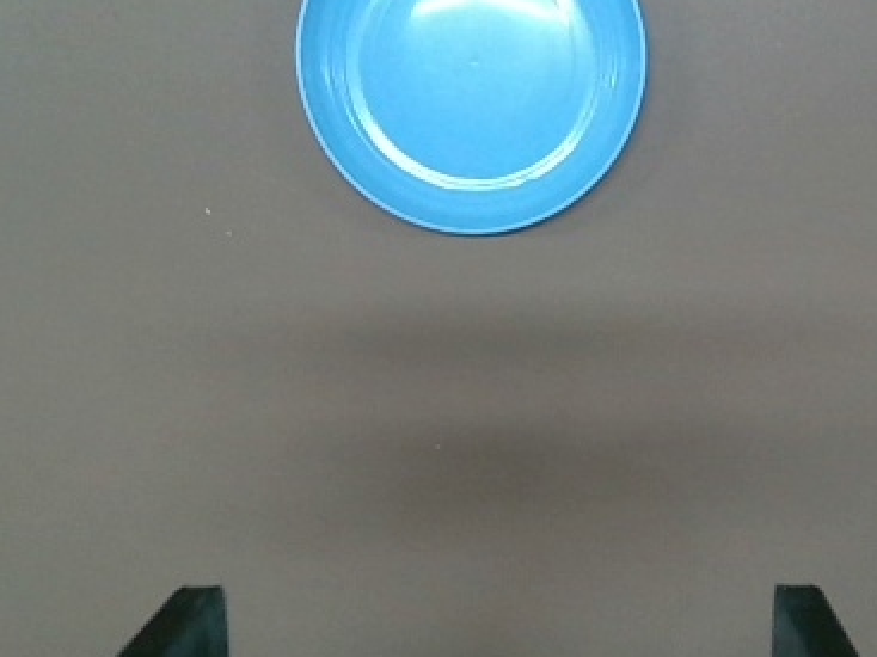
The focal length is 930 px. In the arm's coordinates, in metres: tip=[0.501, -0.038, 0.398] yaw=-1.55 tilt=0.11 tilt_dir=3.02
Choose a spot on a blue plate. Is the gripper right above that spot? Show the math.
Blue plate: pixel (471, 29)
Going straight down, the gripper lands at: (555, 229)
Error right in the picture ≈ -0.047 m
Error up in the picture ≈ 0.118 m
Picture right, in the arm's axes = (cos(yaw), sin(yaw)) = (cos(-1.55), sin(-1.55)) = (0.021, -1.000)
Picture up, in the arm's axes = (-sin(yaw), cos(yaw)) = (1.000, 0.021)
Move = error right × picture right + error up × picture up = -0.047 × (0.021, -1.000) + 0.118 × (1.000, 0.021) = (0.117, 0.049) m
New position = tip + move = (0.501, -0.038) + (0.117, 0.049) = (0.618, 0.011) m
Distance to move = √(0.117² + 0.049²) = 0.127 m
Lined up (within 0.02 m)? 0.127 ≥ 0.02, so no
